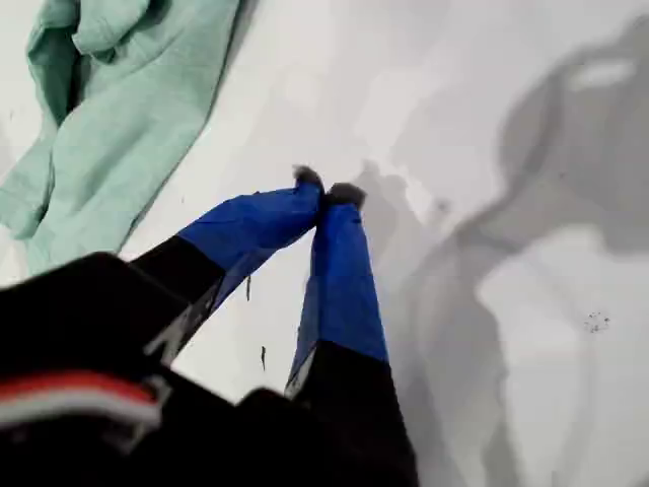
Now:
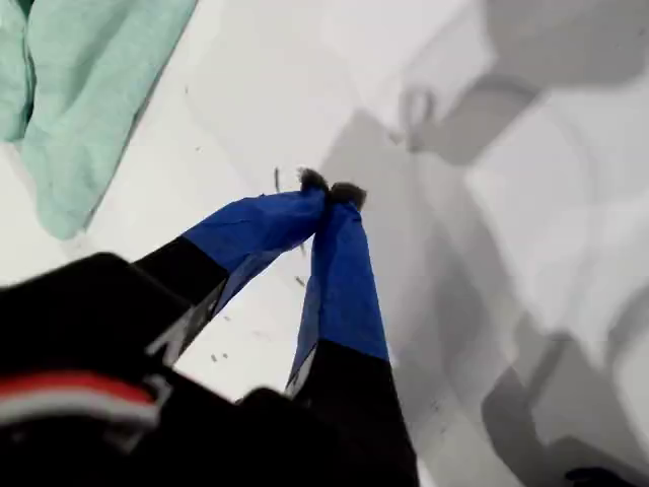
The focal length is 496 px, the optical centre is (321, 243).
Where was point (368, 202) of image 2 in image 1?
hidden
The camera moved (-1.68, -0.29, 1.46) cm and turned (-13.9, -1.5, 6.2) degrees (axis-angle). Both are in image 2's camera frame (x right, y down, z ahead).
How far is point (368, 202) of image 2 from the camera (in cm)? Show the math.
In image 1: hidden, so can't triangulate
Estimated depth ≈ 17.6 cm
